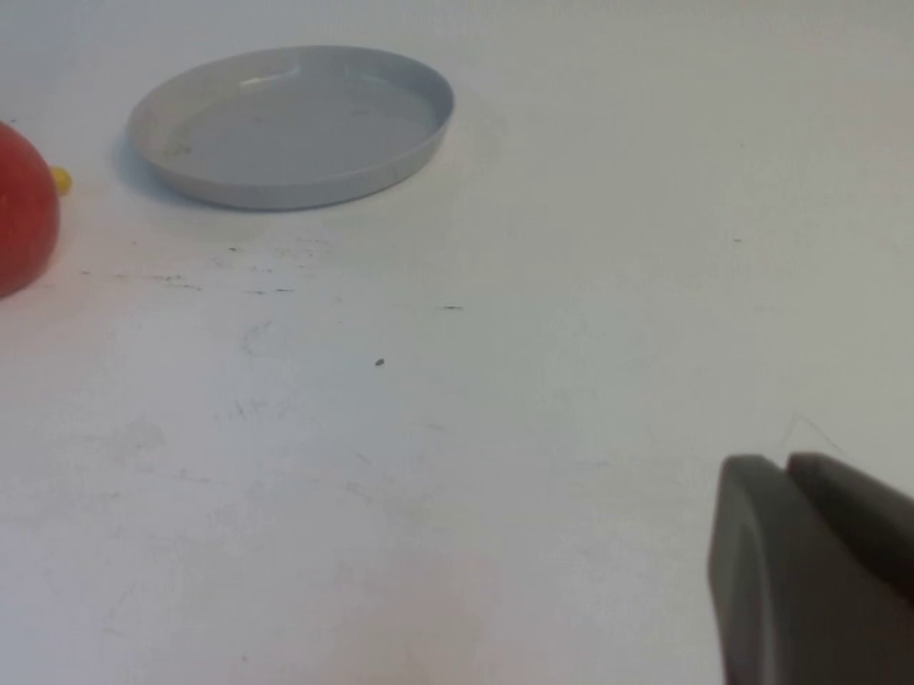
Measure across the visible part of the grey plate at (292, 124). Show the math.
Real size ≈ 17.8 cm
Opposite edges: (126, 143), (451, 114)
Size in pixels = √((451 − 126)² + (143 − 114)²) = 326 px
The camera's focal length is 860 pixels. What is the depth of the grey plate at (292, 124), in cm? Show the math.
Depth = focal length × real size / size in pixels = 860 × 17.8 / 326 = 47.0 cm
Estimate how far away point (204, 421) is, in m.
0.325
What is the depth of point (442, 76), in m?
0.520
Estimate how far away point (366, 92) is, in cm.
53.6
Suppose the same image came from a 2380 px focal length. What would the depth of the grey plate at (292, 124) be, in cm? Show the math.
Depth = focal length × real size / size in pixels = 2380 × 17.8 / 326 = 130.0 cm
